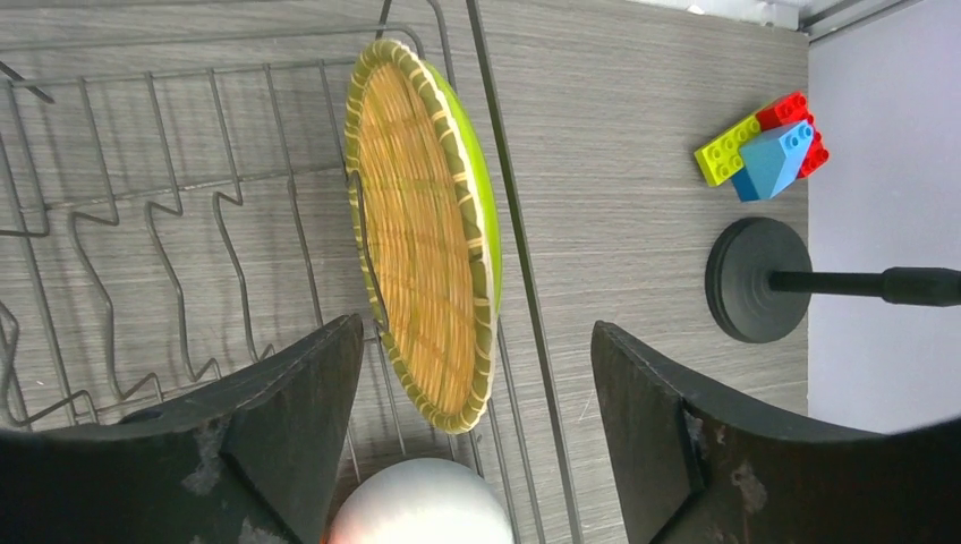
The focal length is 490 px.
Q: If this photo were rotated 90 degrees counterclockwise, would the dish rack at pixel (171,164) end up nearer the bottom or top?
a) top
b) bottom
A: b) bottom
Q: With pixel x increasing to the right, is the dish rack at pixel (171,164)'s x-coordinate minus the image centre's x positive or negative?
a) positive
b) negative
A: b) negative
